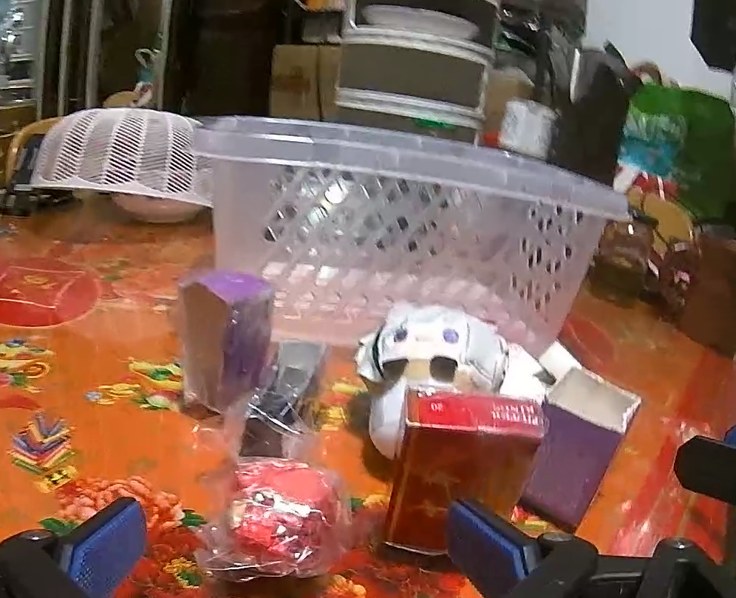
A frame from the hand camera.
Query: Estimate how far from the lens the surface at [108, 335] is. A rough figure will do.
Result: 33 cm.
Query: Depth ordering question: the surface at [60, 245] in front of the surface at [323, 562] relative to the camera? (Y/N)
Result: N.
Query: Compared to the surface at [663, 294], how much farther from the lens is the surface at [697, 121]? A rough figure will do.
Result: 46 cm.
